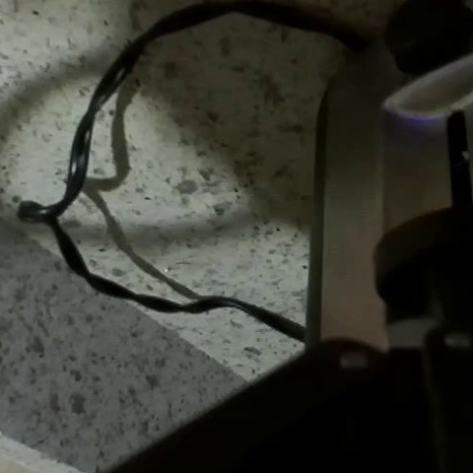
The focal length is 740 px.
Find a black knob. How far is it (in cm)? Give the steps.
Position in the image: (432, 22)
Endpoints: (388, 50), (470, 9)
Size in the image = √((470 - 388)² + (50 - 9)²) = 92 px
True size ≈ 2.9 cm
Depth = focal length × true size / size in the image = 740 × 2.9 / 92 = 23.3 cm
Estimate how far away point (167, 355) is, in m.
0.45
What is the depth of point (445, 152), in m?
0.22
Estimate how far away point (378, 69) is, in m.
0.26
